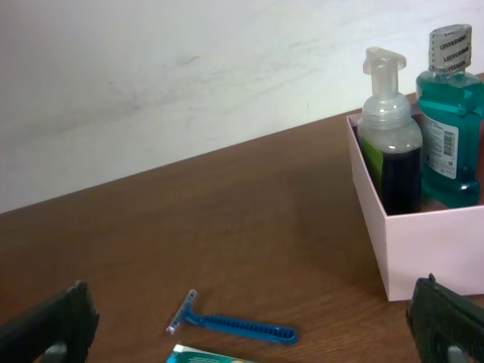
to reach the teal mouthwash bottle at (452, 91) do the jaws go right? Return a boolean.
True

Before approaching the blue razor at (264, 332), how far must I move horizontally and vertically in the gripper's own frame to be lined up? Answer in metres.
Right: 0.008 metres; down: 0.160 metres.

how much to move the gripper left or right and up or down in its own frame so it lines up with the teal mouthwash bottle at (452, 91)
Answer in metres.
Right: 0.168 metres; up: 0.020 metres.

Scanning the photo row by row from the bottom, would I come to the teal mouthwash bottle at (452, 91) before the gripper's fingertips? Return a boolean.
False.

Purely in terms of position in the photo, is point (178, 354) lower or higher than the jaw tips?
Lower.

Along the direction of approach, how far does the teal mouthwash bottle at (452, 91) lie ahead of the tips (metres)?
0.213 metres.

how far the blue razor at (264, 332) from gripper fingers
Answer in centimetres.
19.9 centimetres.

